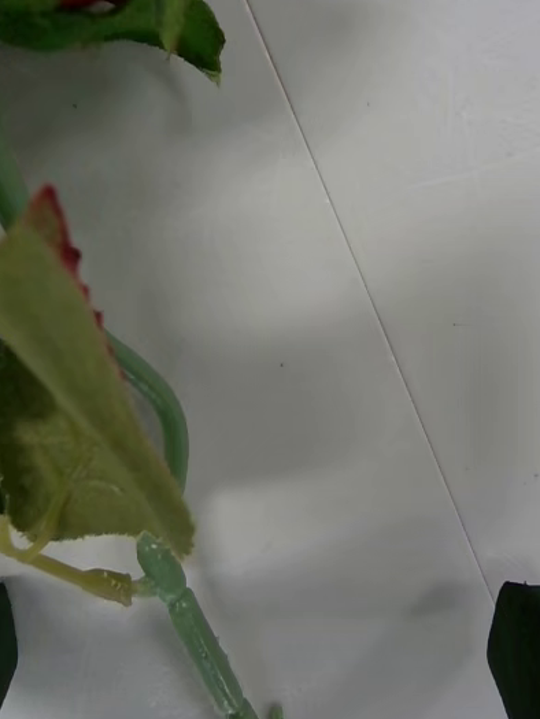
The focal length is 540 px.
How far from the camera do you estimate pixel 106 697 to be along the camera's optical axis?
110 millimetres

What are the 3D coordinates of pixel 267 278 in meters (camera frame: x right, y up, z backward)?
(0.000, 0.014, -0.093)

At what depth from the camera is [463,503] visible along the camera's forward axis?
0.359ft

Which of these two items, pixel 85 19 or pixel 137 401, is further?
pixel 137 401

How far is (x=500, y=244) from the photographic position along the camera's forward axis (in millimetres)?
97

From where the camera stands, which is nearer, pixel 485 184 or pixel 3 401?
pixel 3 401

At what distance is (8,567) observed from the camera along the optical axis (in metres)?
0.100

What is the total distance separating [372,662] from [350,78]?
114 millimetres

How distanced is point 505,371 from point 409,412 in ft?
0.066

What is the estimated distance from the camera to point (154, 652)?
10.9 centimetres

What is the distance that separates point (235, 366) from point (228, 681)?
0.067 meters

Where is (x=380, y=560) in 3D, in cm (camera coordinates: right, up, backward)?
(2.2, -4.0, -11.0)

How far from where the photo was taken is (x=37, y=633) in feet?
0.341

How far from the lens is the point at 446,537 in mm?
111

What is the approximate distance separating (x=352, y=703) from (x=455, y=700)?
0.023 metres

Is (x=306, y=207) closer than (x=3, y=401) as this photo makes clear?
No

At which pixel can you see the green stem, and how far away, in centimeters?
[202, 648], 10.9 centimeters

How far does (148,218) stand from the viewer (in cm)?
8.7
